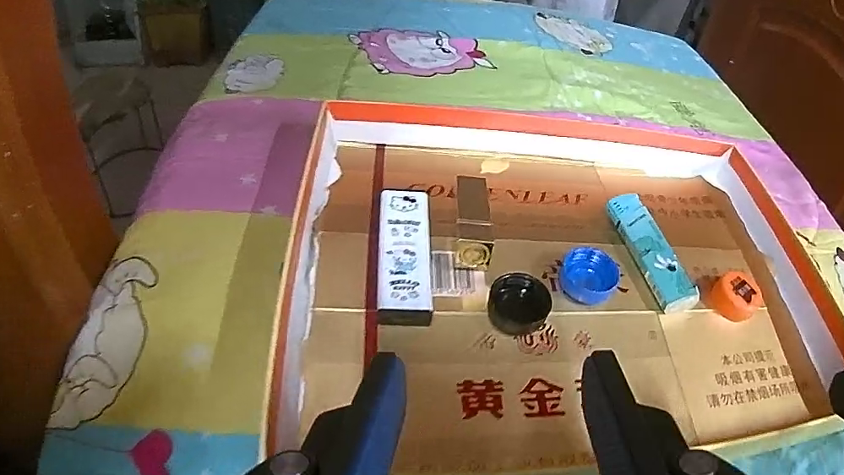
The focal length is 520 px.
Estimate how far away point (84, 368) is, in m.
0.173
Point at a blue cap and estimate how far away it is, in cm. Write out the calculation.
Location: (589, 276)
Opposite edges: (557, 268), (619, 284)
Size in the image = √((619 - 557)² + (284 - 268)²) = 64 px
Real size ≈ 3.4 cm
Depth = focal length · real size / size in the image = 520 · 3.4 / 64 = 27.6 cm
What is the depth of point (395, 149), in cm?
33.1
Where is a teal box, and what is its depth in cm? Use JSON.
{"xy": [650, 251], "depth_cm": 28.5}
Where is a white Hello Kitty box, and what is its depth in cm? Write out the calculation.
Location: (405, 255)
Opposite edges: (375, 259), (431, 256)
Size in the image = √((431 - 375)² + (259 - 256)²) = 56 px
Real size ≈ 2.7 cm
Depth = focal length · real size / size in the image = 520 · 2.7 / 56 = 25.1 cm
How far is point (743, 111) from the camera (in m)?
0.518
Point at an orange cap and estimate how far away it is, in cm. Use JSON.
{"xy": [737, 296], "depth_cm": 27.3}
